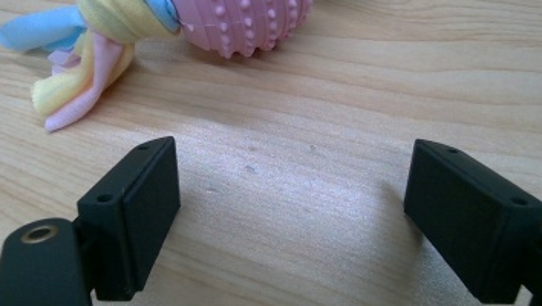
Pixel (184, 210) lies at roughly 0.103 meters from the camera.
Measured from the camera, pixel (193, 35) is 0.107 meters away.
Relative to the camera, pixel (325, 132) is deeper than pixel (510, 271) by 0.053 meters.
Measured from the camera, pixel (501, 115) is 0.121 meters away.
